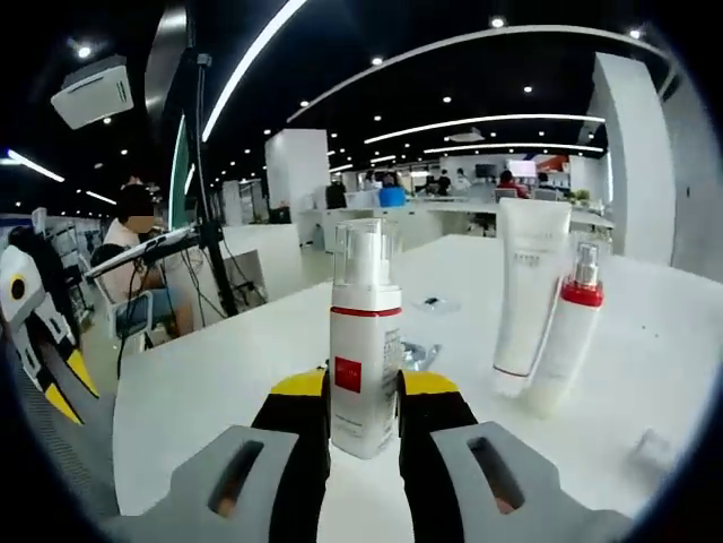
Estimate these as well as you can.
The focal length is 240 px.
**please estimate depth for the surface at <327, 110>**
Around 12.2 feet

**What's the distance from my viewpoint to the surface at <257, 174>?**
Around 16.4 feet

**The surface at <257, 174> from the surface at <375, 394>, distance?**
Around 19.6 feet

**How much more distant from the viewpoint is the surface at <369, 163> than the surface at <375, 394>?**
Around 17.5 feet

**The surface at <402, 189> — depth?**
Around 9.9 feet

**Where along the depth axis is the surface at <211, 363>, counting from the camera?**
Around 0.9 feet

**What distance is the surface at <481, 166> from the camera at?**
Around 15.7 feet

**Straight-line distance, the surface at <369, 163> to the surface at <211, 363>?**
Around 19.1 feet

